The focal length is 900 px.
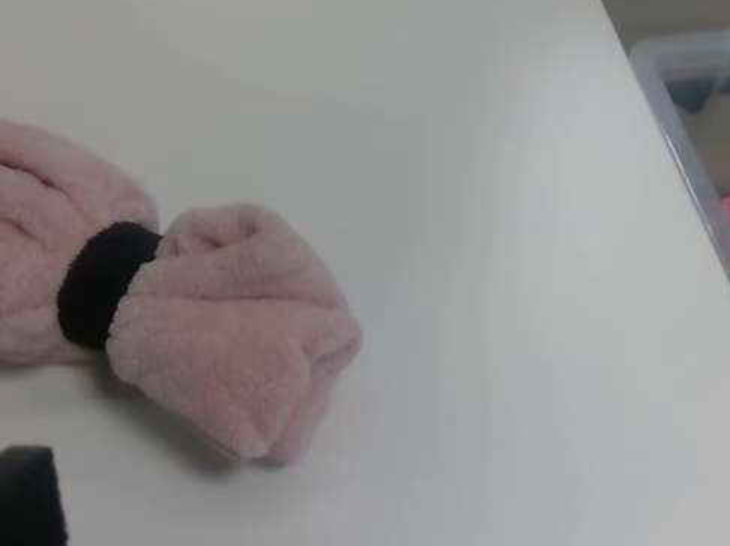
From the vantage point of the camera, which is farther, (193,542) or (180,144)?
(180,144)

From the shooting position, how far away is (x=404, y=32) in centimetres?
54.5

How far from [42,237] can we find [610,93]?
0.313m

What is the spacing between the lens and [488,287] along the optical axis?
427mm

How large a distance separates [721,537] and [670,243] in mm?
149

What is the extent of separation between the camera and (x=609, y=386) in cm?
39.1

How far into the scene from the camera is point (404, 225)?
0.452 meters

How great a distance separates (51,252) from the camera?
362 millimetres

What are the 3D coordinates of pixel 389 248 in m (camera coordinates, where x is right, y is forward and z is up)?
(0.012, 0.443, 0.012)

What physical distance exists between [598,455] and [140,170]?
0.271 m

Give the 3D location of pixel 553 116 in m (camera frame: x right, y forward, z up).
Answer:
(0.104, 0.497, 0.086)

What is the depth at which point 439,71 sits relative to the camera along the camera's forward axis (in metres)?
0.522

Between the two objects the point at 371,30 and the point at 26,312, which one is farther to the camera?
the point at 371,30

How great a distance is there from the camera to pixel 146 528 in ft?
1.179

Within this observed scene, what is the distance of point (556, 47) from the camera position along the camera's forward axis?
1.747ft

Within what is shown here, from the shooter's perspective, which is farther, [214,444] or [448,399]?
[448,399]

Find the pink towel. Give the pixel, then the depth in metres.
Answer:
(137, 297), 0.345 metres
